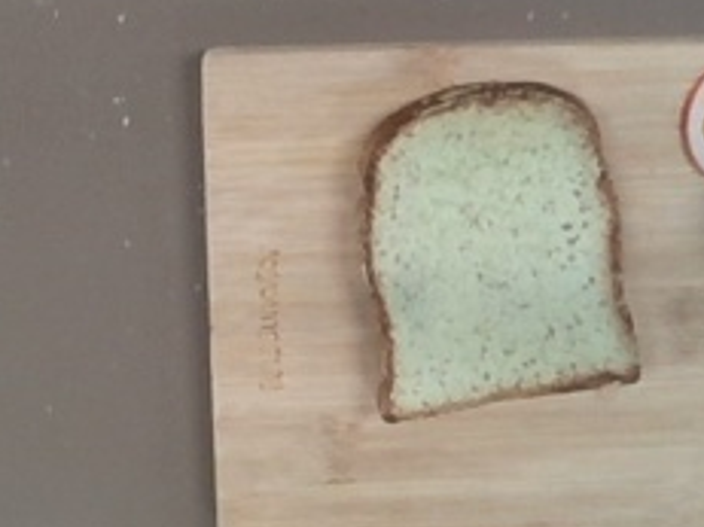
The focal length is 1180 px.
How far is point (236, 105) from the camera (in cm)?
50.1
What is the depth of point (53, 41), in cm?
50.7
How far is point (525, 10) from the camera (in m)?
0.51
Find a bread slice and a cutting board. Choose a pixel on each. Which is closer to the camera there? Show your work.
Bread slice: pixel (489, 193), depth ~ 48.9 cm
Cutting board: pixel (638, 458), depth ~ 55.0 cm
Depths: 48.9 < 55.0
Answer: bread slice
